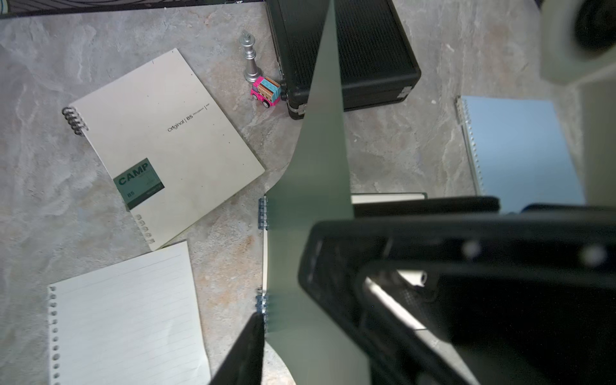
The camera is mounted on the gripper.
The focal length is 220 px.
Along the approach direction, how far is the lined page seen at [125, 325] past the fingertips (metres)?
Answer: 0.114 metres
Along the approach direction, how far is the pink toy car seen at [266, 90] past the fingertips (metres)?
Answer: 0.306 metres
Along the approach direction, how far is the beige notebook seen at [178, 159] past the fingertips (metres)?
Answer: 0.258 metres
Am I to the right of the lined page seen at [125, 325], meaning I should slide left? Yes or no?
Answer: yes
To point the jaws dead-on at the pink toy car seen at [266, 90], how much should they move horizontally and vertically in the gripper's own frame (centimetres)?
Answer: 5.8 centimetres to the left / 7.4 centimetres up
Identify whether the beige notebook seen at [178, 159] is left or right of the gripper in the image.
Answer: left
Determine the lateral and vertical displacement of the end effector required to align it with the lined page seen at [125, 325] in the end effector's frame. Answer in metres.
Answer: 0.228 metres to the left / 0.173 metres down
